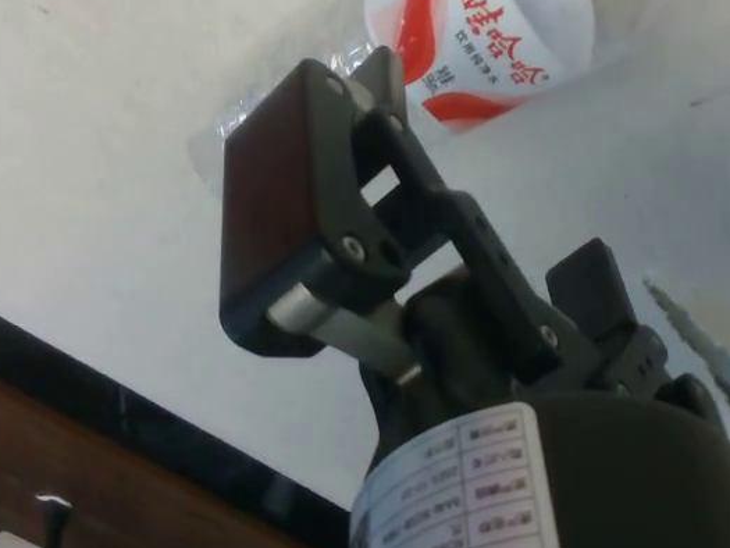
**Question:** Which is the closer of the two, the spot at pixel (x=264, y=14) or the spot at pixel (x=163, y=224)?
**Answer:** The spot at pixel (x=264, y=14).

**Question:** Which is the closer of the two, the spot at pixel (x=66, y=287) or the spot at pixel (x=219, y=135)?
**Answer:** The spot at pixel (x=219, y=135).

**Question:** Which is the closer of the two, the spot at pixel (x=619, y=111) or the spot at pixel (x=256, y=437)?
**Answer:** The spot at pixel (x=619, y=111).

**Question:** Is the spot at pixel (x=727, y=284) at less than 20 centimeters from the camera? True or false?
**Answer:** False.

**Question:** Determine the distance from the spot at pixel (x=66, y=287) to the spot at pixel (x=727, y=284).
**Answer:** About 39.1 centimeters.

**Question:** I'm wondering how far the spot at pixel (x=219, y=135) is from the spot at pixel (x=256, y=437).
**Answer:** About 35.2 centimeters.

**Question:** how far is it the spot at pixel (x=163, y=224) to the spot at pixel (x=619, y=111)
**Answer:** About 25.5 centimeters.

